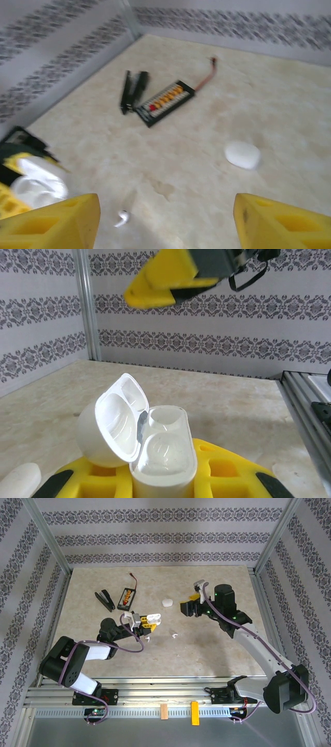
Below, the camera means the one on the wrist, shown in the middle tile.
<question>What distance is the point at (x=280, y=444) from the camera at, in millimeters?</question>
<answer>Estimated at 363mm.</answer>
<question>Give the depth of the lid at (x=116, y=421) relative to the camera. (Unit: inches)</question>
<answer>About 2.7in from the camera.</answer>
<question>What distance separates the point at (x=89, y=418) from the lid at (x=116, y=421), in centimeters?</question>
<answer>Approximately 1.2cm.</answer>
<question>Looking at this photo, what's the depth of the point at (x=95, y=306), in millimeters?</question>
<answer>The depth is 799mm.</answer>
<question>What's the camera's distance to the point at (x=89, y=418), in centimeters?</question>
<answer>Looks like 5.7cm.</answer>
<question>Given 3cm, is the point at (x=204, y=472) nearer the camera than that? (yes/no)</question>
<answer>No.</answer>
